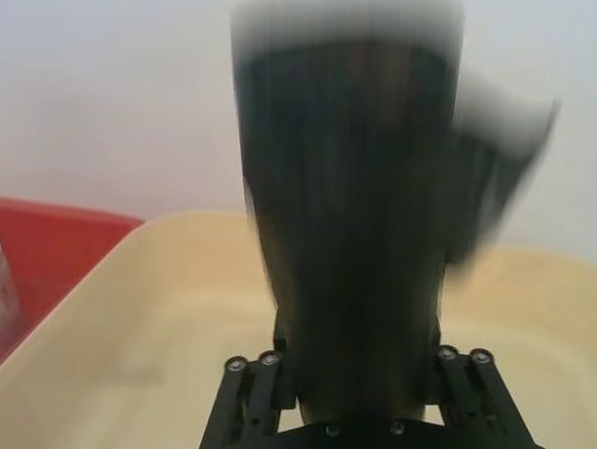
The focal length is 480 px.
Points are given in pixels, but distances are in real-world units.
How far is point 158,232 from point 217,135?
0.313 feet

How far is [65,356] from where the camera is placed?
0.279 m

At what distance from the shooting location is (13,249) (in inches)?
15.52

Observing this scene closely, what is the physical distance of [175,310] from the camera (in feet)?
1.259

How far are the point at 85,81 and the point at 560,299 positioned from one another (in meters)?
0.418

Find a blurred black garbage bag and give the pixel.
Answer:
[351,191]

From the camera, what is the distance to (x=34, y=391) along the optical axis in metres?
0.256

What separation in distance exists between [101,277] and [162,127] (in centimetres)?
15.0

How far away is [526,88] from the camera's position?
34.0 centimetres

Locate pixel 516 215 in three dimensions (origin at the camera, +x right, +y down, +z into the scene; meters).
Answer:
(0.186, -0.008, 0.393)

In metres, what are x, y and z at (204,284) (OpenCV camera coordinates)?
(-0.076, 0.049, 0.398)

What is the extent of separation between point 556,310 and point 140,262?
319 mm

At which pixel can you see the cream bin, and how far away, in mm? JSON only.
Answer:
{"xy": [574, 324], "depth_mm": 356}

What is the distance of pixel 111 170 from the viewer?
434 millimetres

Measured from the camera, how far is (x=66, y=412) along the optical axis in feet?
0.929

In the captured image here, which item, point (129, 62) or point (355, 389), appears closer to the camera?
point (355, 389)

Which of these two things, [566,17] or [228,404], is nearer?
[228,404]

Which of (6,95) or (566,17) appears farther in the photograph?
(6,95)

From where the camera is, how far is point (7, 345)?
1.068ft
